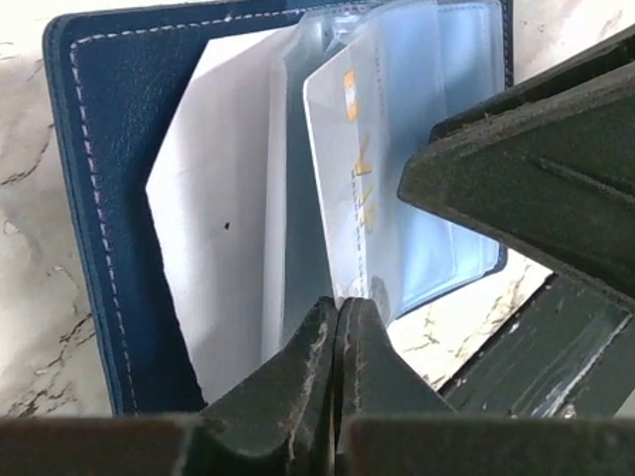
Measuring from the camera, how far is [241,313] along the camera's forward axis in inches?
5.53

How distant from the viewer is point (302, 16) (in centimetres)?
13.5

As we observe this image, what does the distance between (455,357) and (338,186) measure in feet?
0.410

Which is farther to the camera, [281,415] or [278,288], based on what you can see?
[278,288]

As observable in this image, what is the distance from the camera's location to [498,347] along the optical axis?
252mm

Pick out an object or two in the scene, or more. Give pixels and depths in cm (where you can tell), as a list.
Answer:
- whitish-grey plastic card (343, 157): 13.9 cm
- clear plastic sleeves (435, 72)
- white sheet (210, 228): 12.7 cm

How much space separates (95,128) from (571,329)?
244 mm

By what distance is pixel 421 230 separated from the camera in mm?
192

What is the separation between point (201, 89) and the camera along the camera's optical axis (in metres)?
0.120

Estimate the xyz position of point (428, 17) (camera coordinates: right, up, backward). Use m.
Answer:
(0.032, 0.062, -0.170)

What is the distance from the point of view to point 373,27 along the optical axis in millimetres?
150

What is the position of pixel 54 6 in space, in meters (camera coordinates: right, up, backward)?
(-0.052, 0.046, -0.127)

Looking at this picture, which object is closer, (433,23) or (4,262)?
(4,262)

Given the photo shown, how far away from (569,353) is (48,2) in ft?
0.851

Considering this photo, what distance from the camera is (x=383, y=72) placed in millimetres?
160

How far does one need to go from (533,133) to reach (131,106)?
3.46 inches

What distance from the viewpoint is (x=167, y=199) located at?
0.119 m

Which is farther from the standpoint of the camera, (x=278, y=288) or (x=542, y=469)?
(x=278, y=288)
